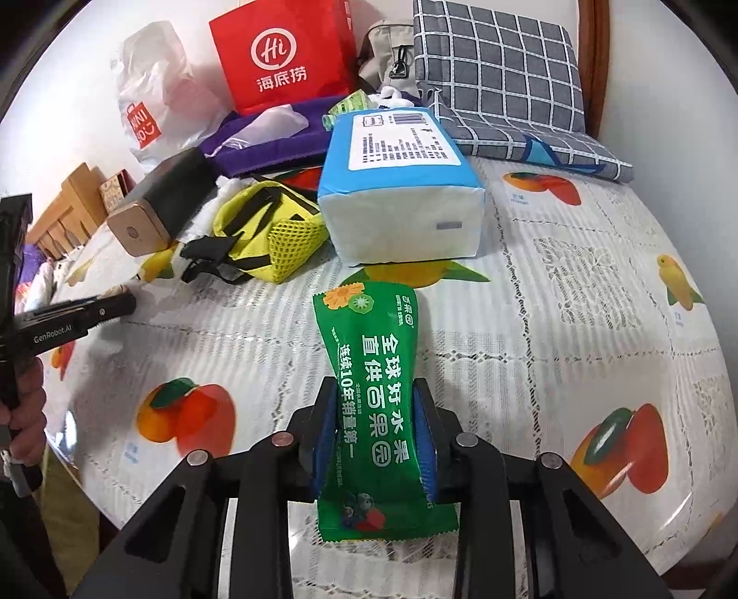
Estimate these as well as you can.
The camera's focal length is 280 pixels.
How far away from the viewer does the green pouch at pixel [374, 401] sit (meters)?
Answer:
0.104 meters
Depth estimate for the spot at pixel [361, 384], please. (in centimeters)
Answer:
10.8 centimeters
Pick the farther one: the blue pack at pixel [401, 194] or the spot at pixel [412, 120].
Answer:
the spot at pixel [412, 120]
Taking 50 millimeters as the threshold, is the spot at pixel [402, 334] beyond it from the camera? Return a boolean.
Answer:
true
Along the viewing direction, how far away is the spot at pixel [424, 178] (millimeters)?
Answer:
133 millimeters
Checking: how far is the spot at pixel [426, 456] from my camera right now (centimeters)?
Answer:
7.6 centimeters
